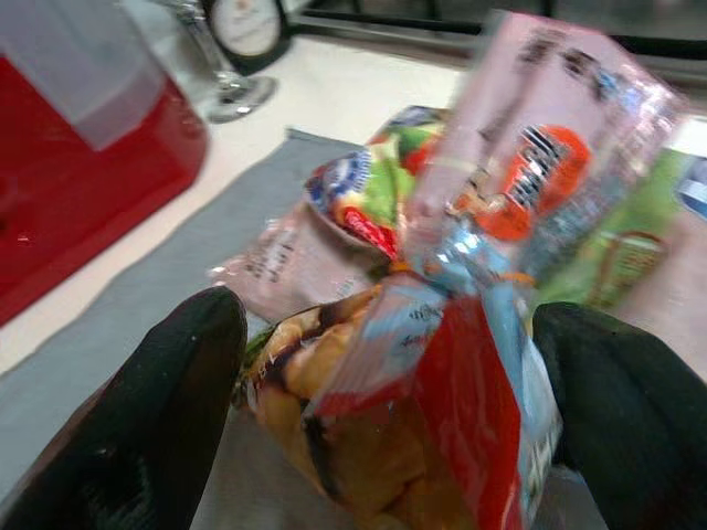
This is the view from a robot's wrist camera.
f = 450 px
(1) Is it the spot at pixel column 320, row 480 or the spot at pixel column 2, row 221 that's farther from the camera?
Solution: the spot at pixel column 2, row 221
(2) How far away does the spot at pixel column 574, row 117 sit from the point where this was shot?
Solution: approx. 10.9 cm
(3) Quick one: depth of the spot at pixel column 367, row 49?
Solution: approx. 35.3 cm
